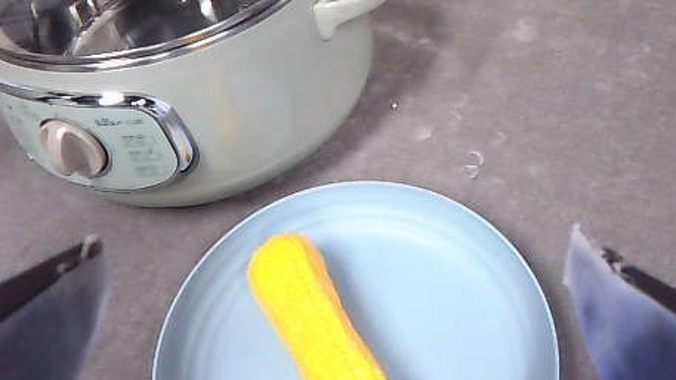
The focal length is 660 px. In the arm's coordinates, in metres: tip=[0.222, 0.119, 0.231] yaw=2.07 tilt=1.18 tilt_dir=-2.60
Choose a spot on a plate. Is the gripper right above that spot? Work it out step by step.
Plate: pixel (478, 308)
Spot straight below the gripper: below the picture
Gap right in the picture ≈ 0.051 m
Gap up in the picture ≈ 0.113 m
Picture right, in the arm's axes = (cos(yaw), sin(yaw)) = (cos(2.07), sin(2.07)) = (-0.479, 0.878)
Picture up, in the arm's axes = (-sin(yaw), cos(yaw)) = (-0.878, -0.479)
Move = gap right · picture right + gap up · picture up = 0.051 · (-0.479, 0.878) + 0.113 · (-0.878, -0.479) = (-0.124, -0.009) m
Goal = tip + move = (0.222, 0.119) + (-0.124, -0.009) = (0.098, 0.110) m
Distance to move = √((-0.124)² + (-0.009)²) = 0.124 m
Lined up (within 0.02 m)? 0.124 ≥ 0.02, so no
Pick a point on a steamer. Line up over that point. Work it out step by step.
Steamer: pixel (227, 110)
Spot straight below the gripper: below the picture
Gap right in the picture ≈ -0.075 m
Gap up in the picture ≈ 0.187 m
Picture right, in the arm's axes = (cos(yaw), sin(yaw)) = (cos(2.07), sin(2.07)) = (-0.479, 0.878)
Picture up, in the arm's axes = (-sin(yaw), cos(yaw)) = (-0.878, -0.479)
Move = gap right · picture right + gap up · picture up = -0.075 · (-0.479, 0.878) + 0.187 · (-0.878, -0.479) = (-0.128, -0.155) m
Goal = tip + move = (0.222, 0.119) + (-0.128, -0.155) = (0.094, -0.036) m
Distance to move = √((-0.128)² + (-0.155)²) = 0.201 m
Lined up before the move (within 0.02 m)? 0.201 ≥ 0.02, so no
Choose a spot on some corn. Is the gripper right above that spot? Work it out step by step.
Corn: pixel (324, 339)
Spot straight below the gripper: below the picture
Gap right in the picture ≈ -0.028 m
Gap up in the picture ≈ 0.087 m
Picture right, in the arm's axes = (cos(yaw), sin(yaw)) = (cos(2.07), sin(2.07)) = (-0.479, 0.878)
Picture up, in the arm's axes = (-sin(yaw), cos(yaw)) = (-0.878, -0.479)
Move = gap right · picture right + gap up · picture up = -0.028 · (-0.479, 0.878) + 0.087 · (-0.878, -0.479) = (-0.063, -0.066) m
Goal = tip + move = (0.222, 0.119) + (-0.063, -0.066) = (0.159, 0.053) m
Distance to move = √((-0.063)² + (-0.066)²) = 0.091 m
Lined up (within 0.02 m)? 0.091 ≥ 0.02, so no
